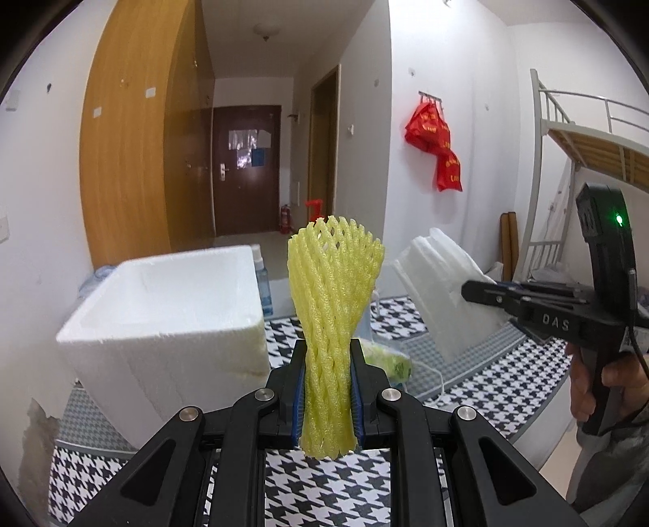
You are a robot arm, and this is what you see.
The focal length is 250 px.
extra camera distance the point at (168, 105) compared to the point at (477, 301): 0.712 m
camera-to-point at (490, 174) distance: 1.611 m
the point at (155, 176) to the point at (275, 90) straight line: 3.041 m
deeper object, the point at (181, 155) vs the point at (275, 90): the point at (275, 90)
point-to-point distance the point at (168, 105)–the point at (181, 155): 0.501 m
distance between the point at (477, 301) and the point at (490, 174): 2.098 m
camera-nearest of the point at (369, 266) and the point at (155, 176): the point at (369, 266)
